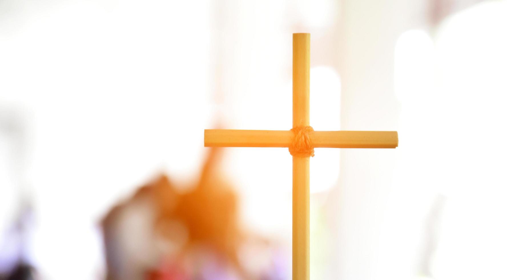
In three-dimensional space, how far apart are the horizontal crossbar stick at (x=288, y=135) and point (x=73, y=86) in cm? Straight line: 17 centimetres.
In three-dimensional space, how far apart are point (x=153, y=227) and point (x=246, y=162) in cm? ~8 centimetres
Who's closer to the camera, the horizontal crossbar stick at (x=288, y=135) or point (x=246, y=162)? Pretty sure it's the horizontal crossbar stick at (x=288, y=135).
